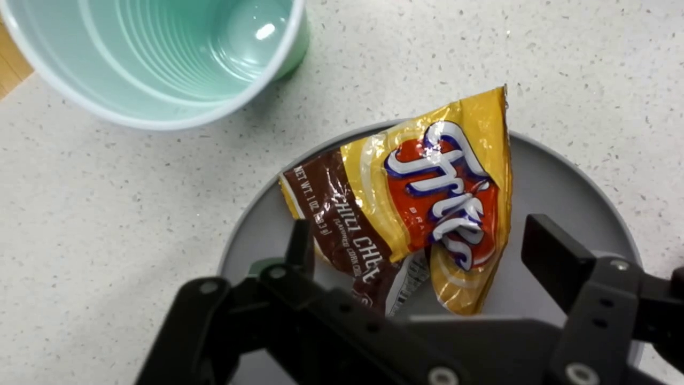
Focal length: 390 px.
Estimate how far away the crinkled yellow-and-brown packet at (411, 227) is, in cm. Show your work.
Physical span: about 10.9 cm
Endpoints: (326, 260), (511, 189)
Span in pixels = sqrt((511 - 326)^2 + (260 - 189)^2) = 198 px
Depth = focal length * physical span / span in pixels = 390 * 10.9 / 198 = 21.5 cm
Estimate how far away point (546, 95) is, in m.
0.223
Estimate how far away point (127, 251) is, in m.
0.260
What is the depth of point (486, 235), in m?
0.176
